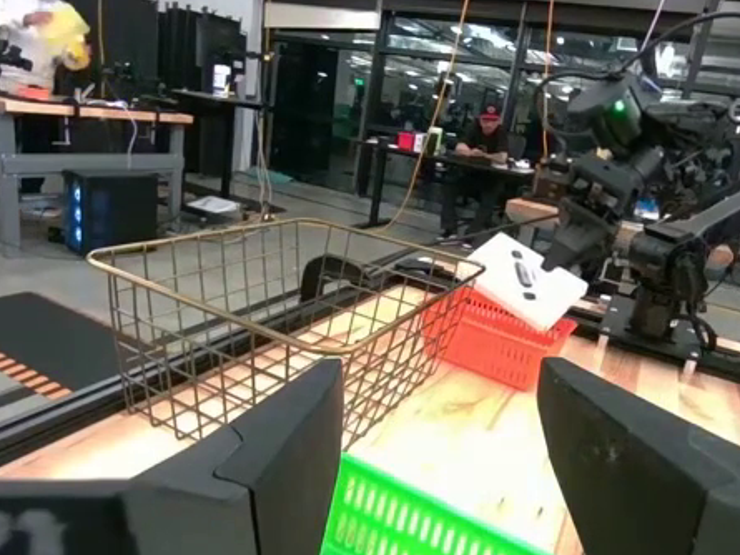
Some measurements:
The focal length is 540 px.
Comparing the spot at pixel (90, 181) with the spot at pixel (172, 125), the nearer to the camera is the spot at pixel (90, 181).
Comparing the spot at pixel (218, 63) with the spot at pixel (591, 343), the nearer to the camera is the spot at pixel (591, 343).
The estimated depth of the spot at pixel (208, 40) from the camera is 3.8 meters.
